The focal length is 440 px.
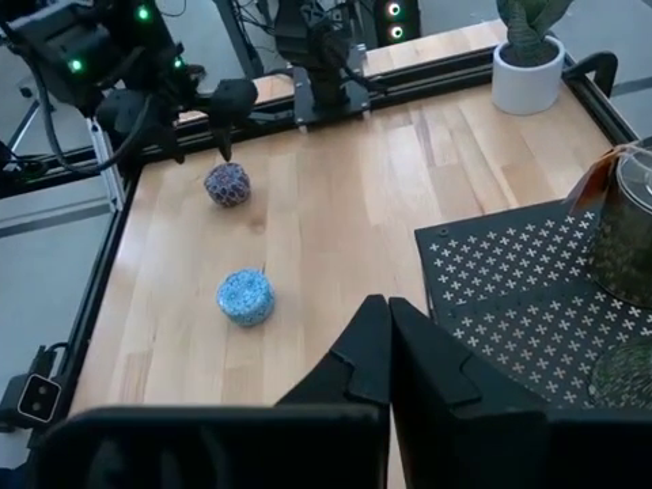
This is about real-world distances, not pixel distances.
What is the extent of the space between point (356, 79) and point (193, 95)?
322mm

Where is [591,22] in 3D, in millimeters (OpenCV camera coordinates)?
(1354, -1132, 2151)

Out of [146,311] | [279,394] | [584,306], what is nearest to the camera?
[584,306]

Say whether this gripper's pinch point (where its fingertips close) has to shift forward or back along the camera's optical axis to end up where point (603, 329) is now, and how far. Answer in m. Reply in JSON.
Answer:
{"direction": "forward", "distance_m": 0.183}

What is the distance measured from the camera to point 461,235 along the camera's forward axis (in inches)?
14.39

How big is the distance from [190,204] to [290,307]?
10.62 inches

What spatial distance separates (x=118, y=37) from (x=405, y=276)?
384 mm

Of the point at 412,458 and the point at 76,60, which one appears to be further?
the point at 76,60

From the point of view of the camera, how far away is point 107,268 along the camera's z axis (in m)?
0.645

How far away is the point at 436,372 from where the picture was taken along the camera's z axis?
68mm

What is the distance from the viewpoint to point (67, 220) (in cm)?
213.2

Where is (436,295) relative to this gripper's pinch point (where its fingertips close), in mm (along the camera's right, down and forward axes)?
(70, 21, 228)

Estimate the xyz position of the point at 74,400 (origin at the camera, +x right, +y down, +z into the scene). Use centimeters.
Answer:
(-29.2, 18.1, 52.5)

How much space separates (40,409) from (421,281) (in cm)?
44.2

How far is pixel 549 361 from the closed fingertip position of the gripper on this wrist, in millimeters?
230

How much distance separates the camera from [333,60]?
648 millimetres

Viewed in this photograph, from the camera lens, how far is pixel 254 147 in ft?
2.432

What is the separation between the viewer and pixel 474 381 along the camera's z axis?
0.065m

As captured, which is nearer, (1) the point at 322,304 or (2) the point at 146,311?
(1) the point at 322,304

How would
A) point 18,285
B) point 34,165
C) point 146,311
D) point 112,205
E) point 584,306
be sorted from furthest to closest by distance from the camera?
point 18,285, point 34,165, point 112,205, point 146,311, point 584,306

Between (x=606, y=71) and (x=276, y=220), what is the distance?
537 mm

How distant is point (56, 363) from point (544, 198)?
63.6 centimetres

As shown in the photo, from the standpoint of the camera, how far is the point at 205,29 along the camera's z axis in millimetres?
2988

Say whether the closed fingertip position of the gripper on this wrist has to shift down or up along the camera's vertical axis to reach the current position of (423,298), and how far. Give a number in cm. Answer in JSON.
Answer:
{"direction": "down", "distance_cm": 4.2}

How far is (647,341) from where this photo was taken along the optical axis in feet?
0.901

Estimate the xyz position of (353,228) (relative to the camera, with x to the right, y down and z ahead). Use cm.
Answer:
(3.7, -2.1, 57.9)
